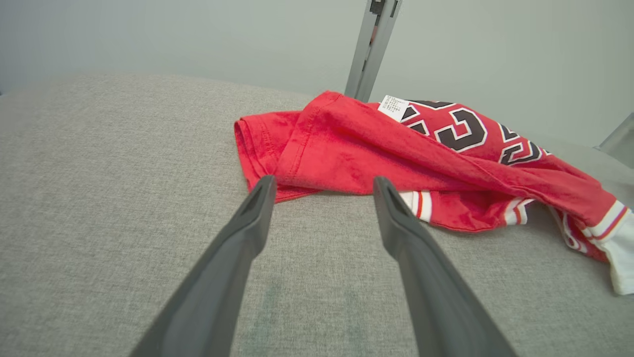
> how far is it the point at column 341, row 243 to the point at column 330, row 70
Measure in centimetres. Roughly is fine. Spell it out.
fifty-five centimetres
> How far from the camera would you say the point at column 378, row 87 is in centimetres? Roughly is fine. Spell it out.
sixty-eight centimetres
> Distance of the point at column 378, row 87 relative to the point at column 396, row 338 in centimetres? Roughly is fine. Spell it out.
sixty-four centimetres
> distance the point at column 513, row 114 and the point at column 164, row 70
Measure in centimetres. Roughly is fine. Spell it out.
one hundred one centimetres
